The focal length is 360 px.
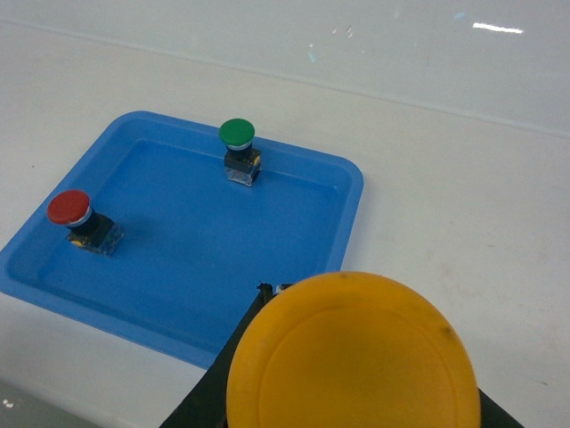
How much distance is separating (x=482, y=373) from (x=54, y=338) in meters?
0.398

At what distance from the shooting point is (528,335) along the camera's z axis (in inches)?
13.33

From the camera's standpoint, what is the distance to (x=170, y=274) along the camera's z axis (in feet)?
1.211

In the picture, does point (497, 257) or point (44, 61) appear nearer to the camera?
point (497, 257)

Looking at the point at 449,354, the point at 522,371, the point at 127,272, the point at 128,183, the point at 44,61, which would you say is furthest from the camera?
the point at 44,61

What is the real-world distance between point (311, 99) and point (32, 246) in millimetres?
392

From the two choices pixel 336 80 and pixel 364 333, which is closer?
pixel 364 333

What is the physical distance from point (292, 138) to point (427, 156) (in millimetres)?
177

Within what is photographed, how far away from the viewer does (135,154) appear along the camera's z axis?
46.3cm

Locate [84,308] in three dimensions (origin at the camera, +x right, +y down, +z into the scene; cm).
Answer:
(-18.8, 7.8, 32.2)

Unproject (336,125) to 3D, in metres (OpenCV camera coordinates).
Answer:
(0.061, -0.134, 0.492)

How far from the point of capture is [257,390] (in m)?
0.064

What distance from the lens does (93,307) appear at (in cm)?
35.0

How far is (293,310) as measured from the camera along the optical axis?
0.224 feet

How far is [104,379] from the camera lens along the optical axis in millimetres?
317

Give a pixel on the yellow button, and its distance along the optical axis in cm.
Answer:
(354, 356), 6.4 cm

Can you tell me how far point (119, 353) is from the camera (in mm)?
329

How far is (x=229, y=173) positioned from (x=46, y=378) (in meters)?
0.267
